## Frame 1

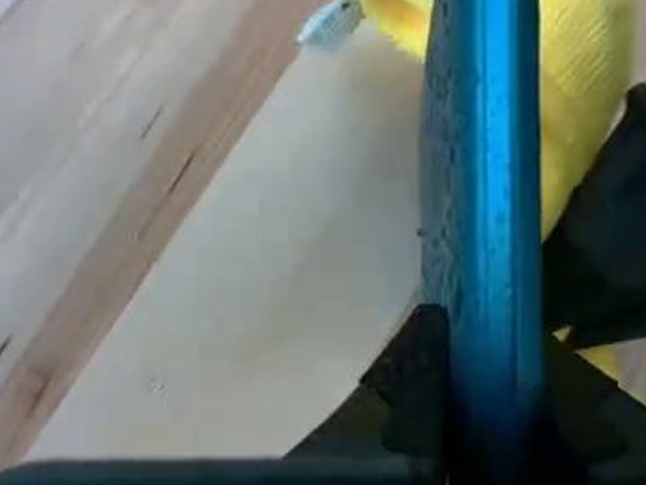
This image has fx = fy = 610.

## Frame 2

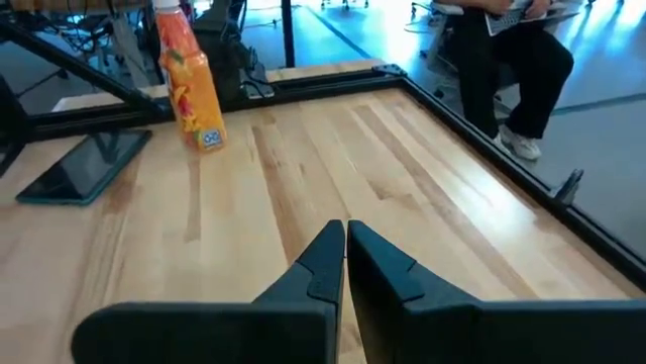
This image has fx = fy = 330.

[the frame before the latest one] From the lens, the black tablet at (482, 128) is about 71 mm away.
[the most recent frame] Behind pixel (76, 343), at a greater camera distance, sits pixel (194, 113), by 466 mm.
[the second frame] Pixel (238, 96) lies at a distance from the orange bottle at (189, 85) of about 168 mm.
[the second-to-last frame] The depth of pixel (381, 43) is 258 mm.
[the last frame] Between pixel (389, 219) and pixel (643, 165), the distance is 2098 mm.
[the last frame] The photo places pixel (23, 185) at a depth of 483 mm.
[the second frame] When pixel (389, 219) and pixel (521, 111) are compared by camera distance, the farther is pixel (521, 111).
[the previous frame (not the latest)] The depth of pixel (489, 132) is 70 mm.
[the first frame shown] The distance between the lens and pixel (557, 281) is 154 mm.
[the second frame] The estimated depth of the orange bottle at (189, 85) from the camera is 476 mm.
